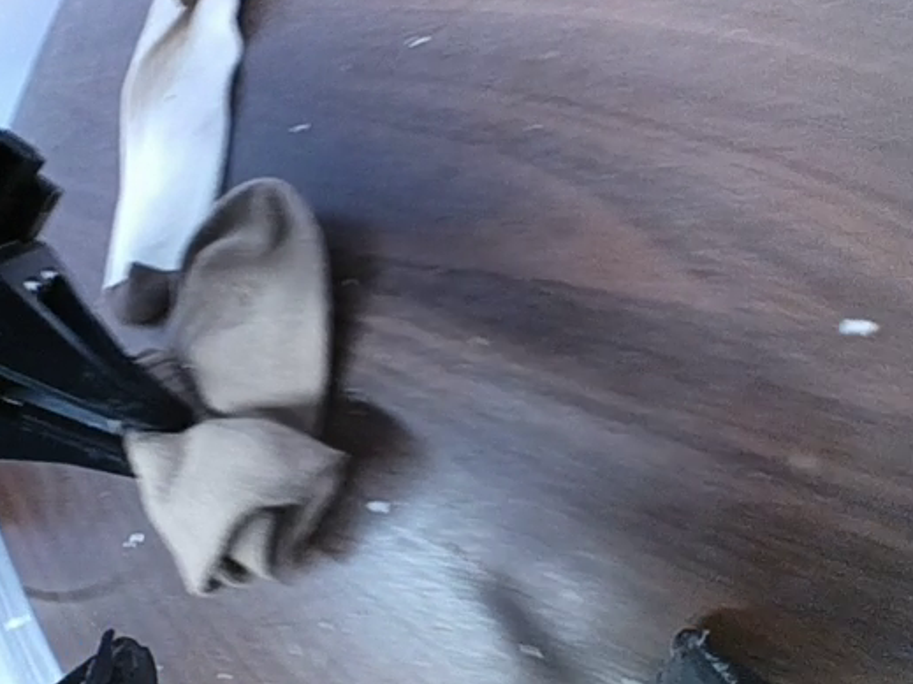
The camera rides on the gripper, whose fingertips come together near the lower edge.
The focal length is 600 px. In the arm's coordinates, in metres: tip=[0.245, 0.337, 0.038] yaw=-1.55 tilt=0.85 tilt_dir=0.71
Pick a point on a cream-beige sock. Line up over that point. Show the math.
Cream-beige sock: pixel (178, 111)
Going straight down, the gripper lands at: (491, 639)
Gap right in the image ≈ -0.129 m
Gap up in the image ≈ 0.183 m
Image right, in the arm's axes = (cos(yaw), sin(yaw)) = (cos(-1.55), sin(-1.55)) = (0.021, -1.000)
Image up, in the arm's axes = (-sin(yaw), cos(yaw)) = (1.000, 0.021)
Move = gap right × image right + gap up × image up = -0.129 × (0.021, -1.000) + 0.183 × (1.000, 0.021) = (0.180, 0.133) m
Target = tip + move = (0.245, 0.337) + (0.180, 0.133) = (0.425, 0.470) m
Length of the move = √(0.180² + 0.133²) = 0.224 m
Lined up before moving (within 0.02 m)? 0.224 ≥ 0.02, so no
